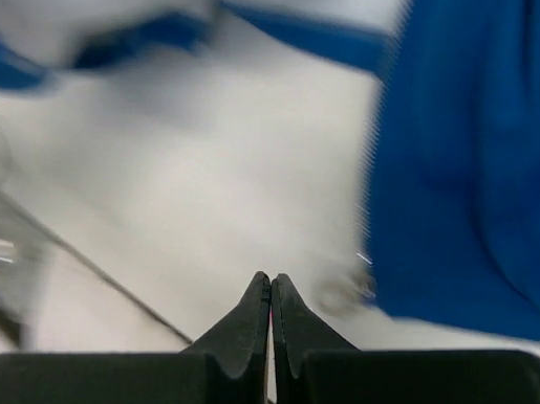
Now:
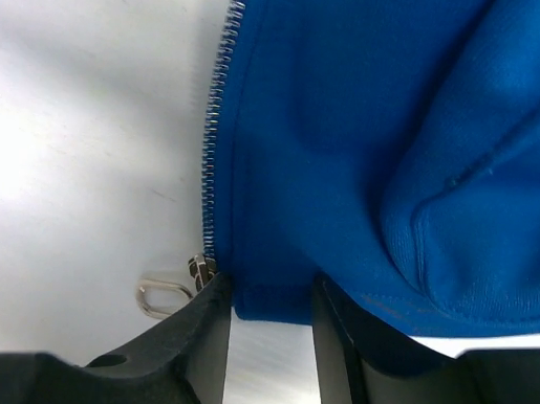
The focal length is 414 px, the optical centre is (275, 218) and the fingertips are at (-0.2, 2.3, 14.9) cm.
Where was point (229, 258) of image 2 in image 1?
[378, 272]
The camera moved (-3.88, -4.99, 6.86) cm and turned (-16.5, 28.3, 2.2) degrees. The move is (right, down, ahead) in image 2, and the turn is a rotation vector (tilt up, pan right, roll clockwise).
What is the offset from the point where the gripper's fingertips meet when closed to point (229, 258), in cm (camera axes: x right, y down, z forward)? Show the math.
In image 1: (378, 272)
Lens distortion: small
Without the rotation = (378, 272) rotated by (16.5, -28.3, -2.2) degrees = (167, 149)
Shift in y = 149 - 258 = -109 px
Pixels from centre = 149 - 218 = -69 px
Depth = (focal length * move down - pixels from centre * move ahead) / shift = (414 * (-4.99) - (-69) * 6.86) / (-109) = (-2065.86 - (-473.34)) / (-109) = -1592.52 / (-109) = 14.6 cm
Right of the camera = (x - centre x) * depth / focal length = (229 - 275) * 14.6 / 414 = -1.6 cm
Down from the camera = (y - centre y) * depth / focal length = (258 - 218) * 14.6 / 414 = 1.4 cm
Offset = (right, down, depth) - fingertips = (-1.6, 1.4, 14.6) - (-0.2, 2.3, 14.9) = (-1.4, -0.9, -0.3) cm
Is that point where the fingertips would close? maybe
